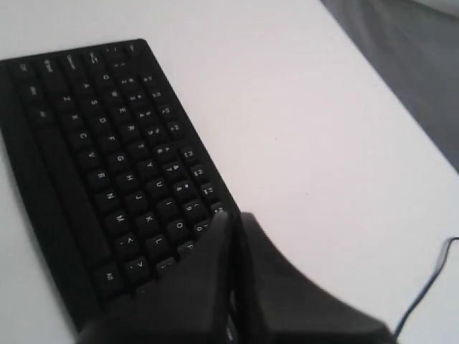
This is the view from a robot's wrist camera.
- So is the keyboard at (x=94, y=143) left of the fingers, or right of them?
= left
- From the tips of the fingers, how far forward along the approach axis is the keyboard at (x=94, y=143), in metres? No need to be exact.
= 0.18
